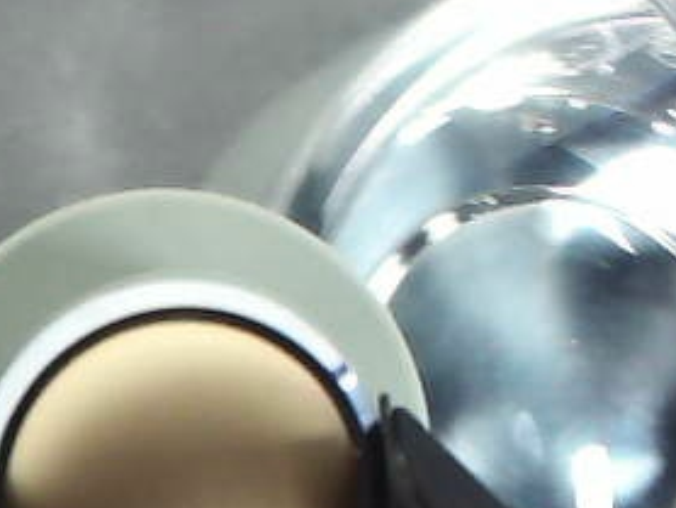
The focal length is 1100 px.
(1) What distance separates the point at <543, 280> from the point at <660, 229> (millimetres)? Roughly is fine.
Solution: 37 millimetres.
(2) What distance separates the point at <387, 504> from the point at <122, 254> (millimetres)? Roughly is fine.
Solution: 43 millimetres.
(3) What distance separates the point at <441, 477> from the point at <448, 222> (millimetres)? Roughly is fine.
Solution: 237 millimetres.
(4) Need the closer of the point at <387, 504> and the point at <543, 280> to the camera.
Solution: The point at <387, 504>.
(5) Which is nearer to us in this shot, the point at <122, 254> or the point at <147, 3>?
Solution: The point at <122, 254>.
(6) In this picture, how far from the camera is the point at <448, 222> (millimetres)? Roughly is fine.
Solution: 332 millimetres.
